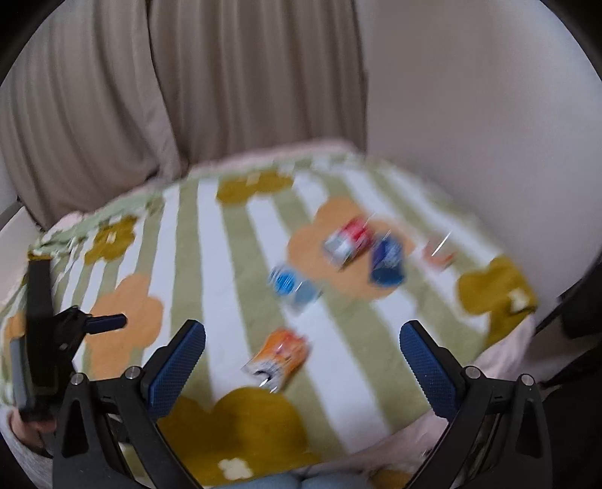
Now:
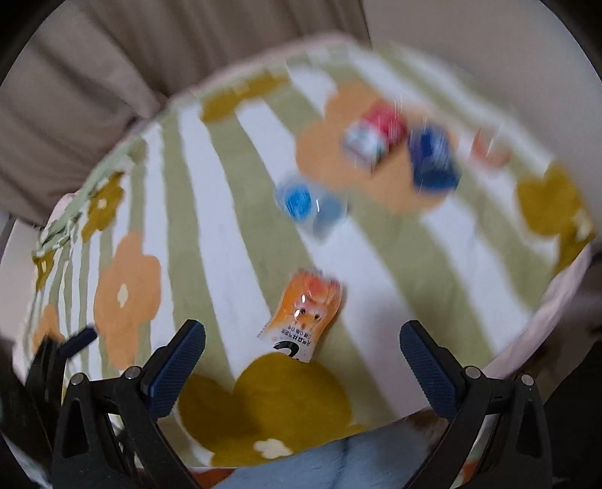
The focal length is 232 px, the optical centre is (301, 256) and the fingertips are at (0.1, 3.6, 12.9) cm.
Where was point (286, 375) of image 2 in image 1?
[257, 404]
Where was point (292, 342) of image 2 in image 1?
[268, 372]
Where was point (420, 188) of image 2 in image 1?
[376, 282]
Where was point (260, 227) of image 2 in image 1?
[252, 297]
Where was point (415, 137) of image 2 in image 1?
[378, 244]
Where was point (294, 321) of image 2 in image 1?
[271, 358]
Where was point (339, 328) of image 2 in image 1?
[303, 373]
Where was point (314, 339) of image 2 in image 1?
[285, 372]
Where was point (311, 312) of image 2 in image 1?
[284, 354]
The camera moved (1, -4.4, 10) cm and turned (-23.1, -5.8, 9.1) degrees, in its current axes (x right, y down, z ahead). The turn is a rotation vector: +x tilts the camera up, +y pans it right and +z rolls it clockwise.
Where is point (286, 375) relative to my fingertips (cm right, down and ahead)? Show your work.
Match in image 1: (257, 404)
Lens distortion: too large to triangulate
Estimated depth: about 22.9 cm
Right of the camera: about -1.6 cm
Down from the camera: about 13.0 cm
From the fingertips = (right, down, depth) - fingertips = (-1.6, 13.0, 22.9) - (0.1, 3.6, 12.9) = (-1.7, 9.4, 10.0) cm
Between the fingers? no
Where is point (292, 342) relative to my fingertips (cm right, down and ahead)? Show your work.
Match in image 1: (268, 372)
Lens distortion: too large to triangulate
Estimated depth: about 19.4 cm
Right of the camera: about -0.7 cm
Down from the camera: about 7.6 cm
From the fingertips = (right, down, depth) - fingertips = (-0.7, 7.6, 19.4) - (0.1, 3.6, 12.9) = (-0.8, 4.0, 6.5) cm
Between the fingers? no
